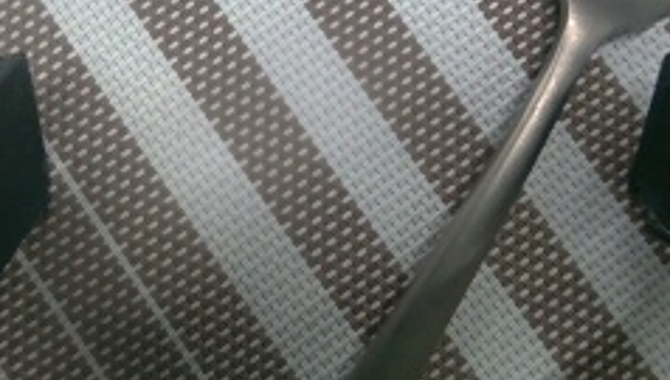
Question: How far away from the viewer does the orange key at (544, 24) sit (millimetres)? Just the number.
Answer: orange key not visible

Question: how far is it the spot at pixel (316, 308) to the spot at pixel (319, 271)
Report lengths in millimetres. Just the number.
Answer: 5

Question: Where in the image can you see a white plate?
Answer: not in this picture

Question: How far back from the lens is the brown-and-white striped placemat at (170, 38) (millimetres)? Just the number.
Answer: 91

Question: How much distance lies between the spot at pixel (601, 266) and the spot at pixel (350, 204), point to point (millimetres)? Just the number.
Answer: 40

